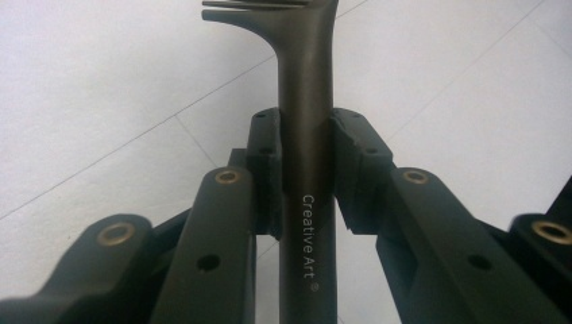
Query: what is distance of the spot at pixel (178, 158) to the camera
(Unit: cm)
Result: Its depth is about 16.3 centimetres.
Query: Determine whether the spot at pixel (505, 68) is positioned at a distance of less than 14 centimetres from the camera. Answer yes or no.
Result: no
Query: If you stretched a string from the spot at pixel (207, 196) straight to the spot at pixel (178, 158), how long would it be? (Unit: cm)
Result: About 10.0 centimetres apart.
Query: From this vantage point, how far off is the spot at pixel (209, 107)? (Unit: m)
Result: The depth is 0.175 metres.
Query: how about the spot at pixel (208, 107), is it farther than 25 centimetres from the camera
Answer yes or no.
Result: no
